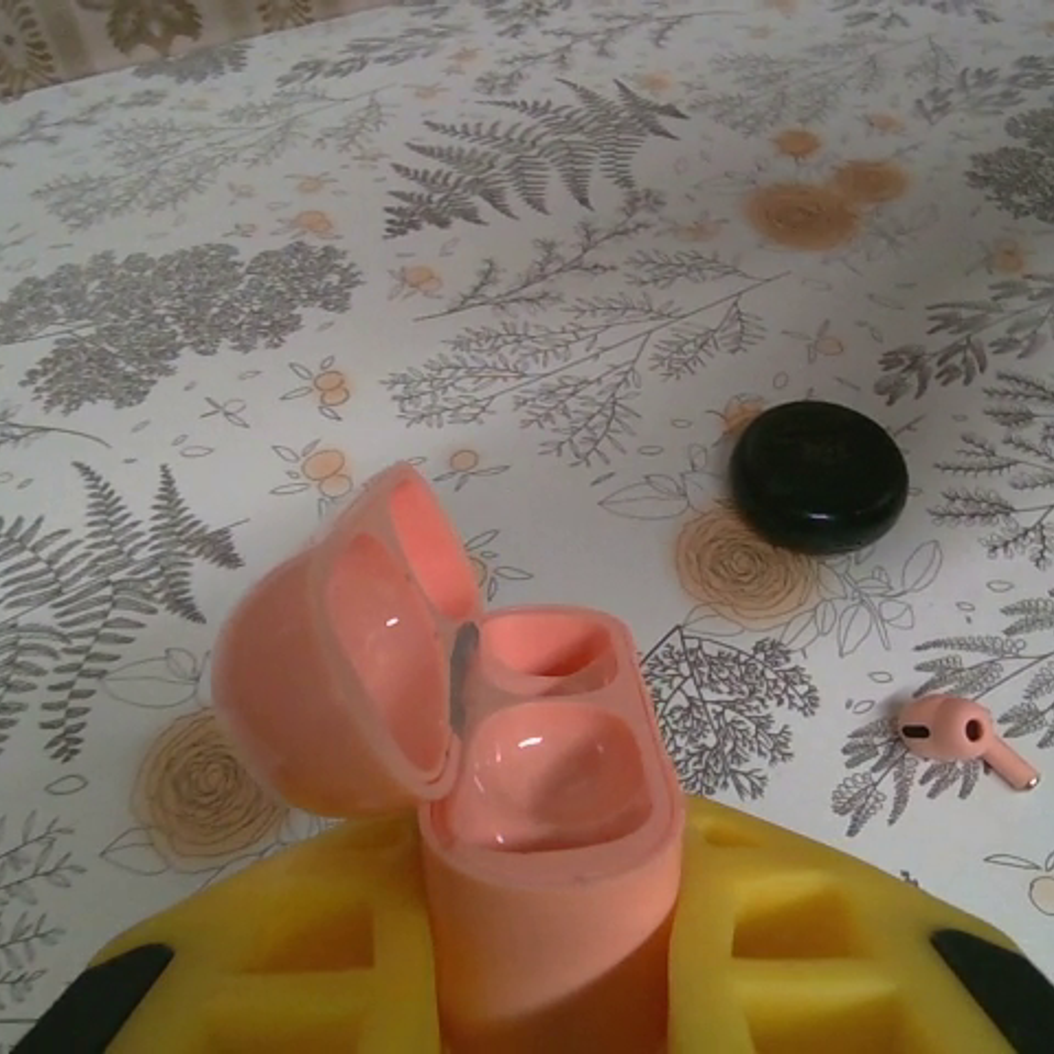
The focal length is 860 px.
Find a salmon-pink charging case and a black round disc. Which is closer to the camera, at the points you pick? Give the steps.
Salmon-pink charging case: pixel (407, 714), depth ≈ 6.9 cm
Black round disc: pixel (817, 471), depth ≈ 23.2 cm
Depths: 6.9 < 23.2
Closer to the camera: salmon-pink charging case
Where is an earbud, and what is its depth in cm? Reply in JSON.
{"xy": [938, 725], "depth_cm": 19.3}
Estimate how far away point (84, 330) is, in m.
0.302
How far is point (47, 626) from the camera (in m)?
0.229
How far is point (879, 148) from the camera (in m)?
0.369
